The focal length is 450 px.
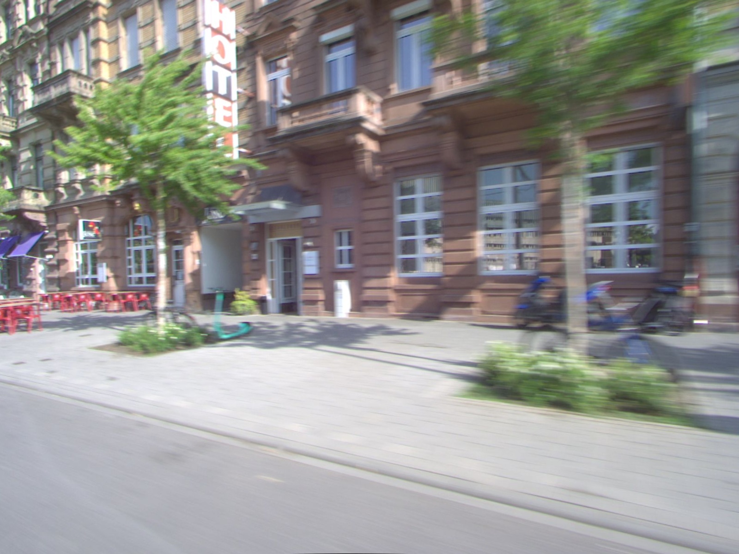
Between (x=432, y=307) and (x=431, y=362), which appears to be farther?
(x=432, y=307)

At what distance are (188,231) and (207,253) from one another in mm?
1133

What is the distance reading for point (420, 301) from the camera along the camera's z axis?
39.8ft

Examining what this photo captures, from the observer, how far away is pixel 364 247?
12796mm

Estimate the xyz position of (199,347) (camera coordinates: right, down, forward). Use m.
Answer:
(-3.49, 1.40, 9.13)

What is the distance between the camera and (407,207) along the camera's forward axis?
42.6 feet

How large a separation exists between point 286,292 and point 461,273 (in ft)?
22.8

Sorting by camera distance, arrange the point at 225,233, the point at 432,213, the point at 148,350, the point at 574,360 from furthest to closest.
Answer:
the point at 225,233 → the point at 432,213 → the point at 148,350 → the point at 574,360

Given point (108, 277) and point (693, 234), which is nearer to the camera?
point (693, 234)

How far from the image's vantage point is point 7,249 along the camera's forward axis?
74.1 feet

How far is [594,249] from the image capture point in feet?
33.9

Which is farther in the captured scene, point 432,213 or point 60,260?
point 60,260

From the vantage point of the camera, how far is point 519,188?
11501mm

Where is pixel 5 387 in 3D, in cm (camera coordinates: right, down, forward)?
(-544, 158, 650)

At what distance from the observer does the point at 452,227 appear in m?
11.6

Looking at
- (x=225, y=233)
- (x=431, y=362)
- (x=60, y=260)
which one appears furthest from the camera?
(x=60, y=260)

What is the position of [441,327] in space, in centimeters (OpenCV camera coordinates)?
(167, 114, 1069)

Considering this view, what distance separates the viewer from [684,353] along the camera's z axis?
24.1 feet

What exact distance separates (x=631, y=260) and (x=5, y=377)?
12.1 metres

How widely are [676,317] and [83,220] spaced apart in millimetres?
21477

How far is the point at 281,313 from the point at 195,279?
3.87 metres

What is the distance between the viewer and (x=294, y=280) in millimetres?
15703

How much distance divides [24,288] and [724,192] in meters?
29.0
